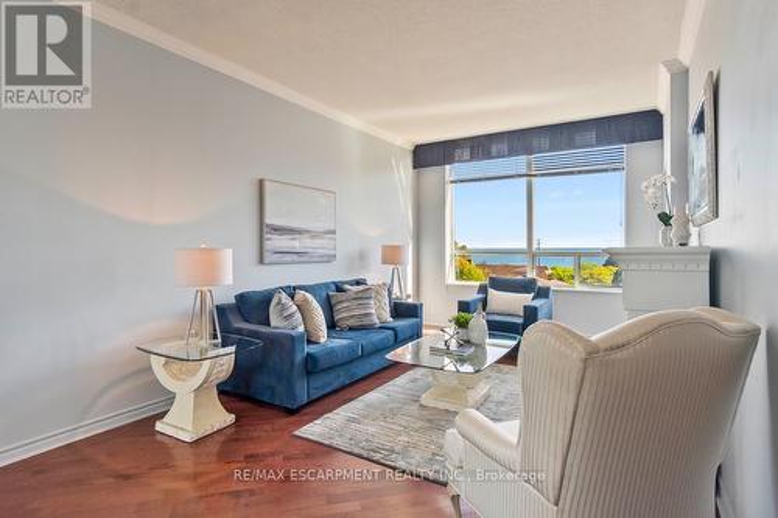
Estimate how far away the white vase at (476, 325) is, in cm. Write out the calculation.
Edge pixels: (478, 309), (478, 345)
Physical size ≈ 29.5 cm
Size in the image = 345 - 309 = 36 px
Focal length ≈ 430 px
Depth = focal length · physical size / size in the image = 430 · 29.5 / 36 = 352.4 cm
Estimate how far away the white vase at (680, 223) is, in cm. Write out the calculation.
Edge pixels: (685, 206), (685, 245)
Physical size ≈ 23.8 cm
Size in the image = 245 - 206 = 39 px
Depth = focal length · physical size / size in the image = 430 · 23.8 / 39 = 262.4 cm
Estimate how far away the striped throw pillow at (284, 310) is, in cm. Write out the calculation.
Edge pixels: (281, 289), (281, 329)
Physical size ≈ 31.9 cm
Size in the image = 329 - 289 = 40 px
Depth = focal length · physical size / size in the image = 430 · 31.9 / 40 = 342.9 cm
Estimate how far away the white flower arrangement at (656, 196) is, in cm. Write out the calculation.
Edge pixels: (664, 173), (663, 226)
Physical size ≈ 33.3 cm
Size in the image = √((664 - 663)² + (226 - 173)²) = 53 px
Depth = focal length · physical size / size in the image = 430 · 33.3 / 53 = 270.2 cm
